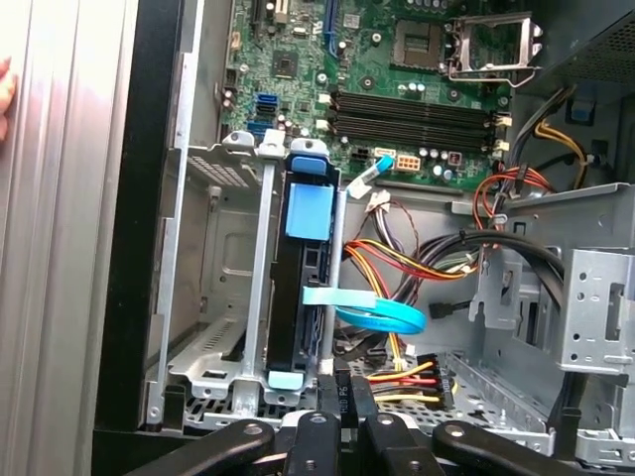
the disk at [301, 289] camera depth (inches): 8
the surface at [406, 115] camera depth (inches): 13
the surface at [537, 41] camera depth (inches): 12
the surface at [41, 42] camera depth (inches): 14
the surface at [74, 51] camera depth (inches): 14
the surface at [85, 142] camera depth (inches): 14
